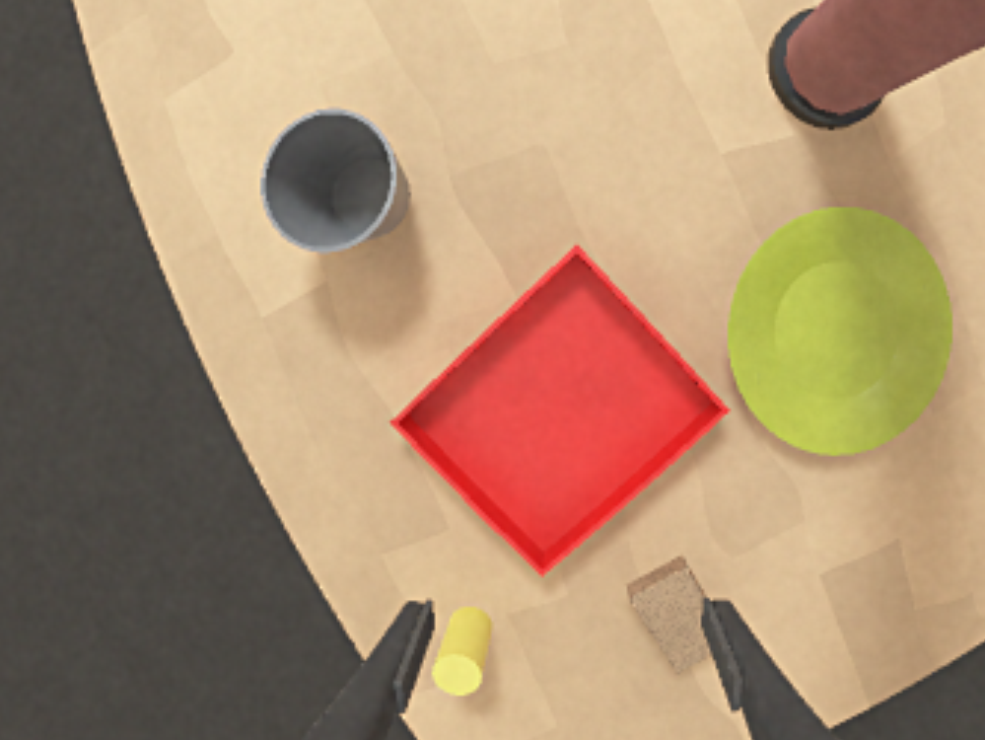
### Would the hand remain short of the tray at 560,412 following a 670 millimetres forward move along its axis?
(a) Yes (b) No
(b)

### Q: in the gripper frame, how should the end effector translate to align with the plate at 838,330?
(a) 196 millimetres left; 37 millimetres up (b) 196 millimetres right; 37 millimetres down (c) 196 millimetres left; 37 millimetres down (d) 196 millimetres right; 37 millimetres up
(d)

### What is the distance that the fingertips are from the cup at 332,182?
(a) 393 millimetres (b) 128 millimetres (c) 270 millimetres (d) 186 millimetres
(a)

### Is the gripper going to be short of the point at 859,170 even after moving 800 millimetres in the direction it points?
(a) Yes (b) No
(b)

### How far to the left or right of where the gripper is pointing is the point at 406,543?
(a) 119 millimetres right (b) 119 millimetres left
(b)

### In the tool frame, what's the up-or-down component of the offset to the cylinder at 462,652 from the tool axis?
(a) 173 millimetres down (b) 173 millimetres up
(a)

